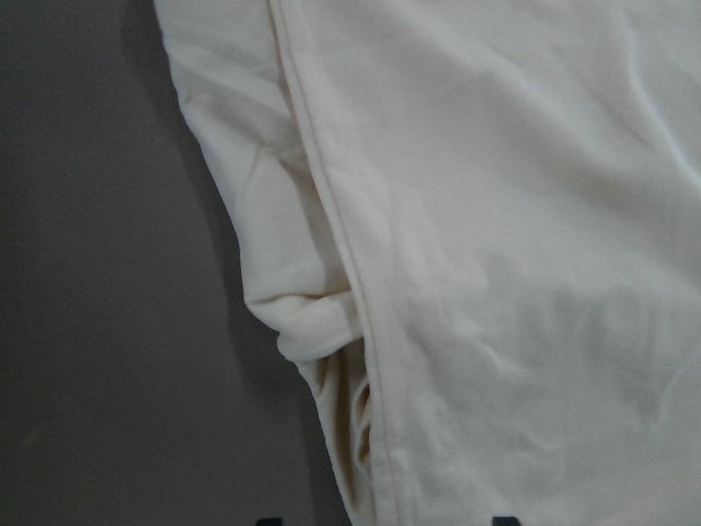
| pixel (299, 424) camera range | 172 millimetres |
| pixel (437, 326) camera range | 166 millimetres |
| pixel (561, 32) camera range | 182 millimetres |
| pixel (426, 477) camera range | 168 millimetres |
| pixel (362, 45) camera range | 171 millimetres |
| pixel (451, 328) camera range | 167 millimetres |
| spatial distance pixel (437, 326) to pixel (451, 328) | 5 millimetres |
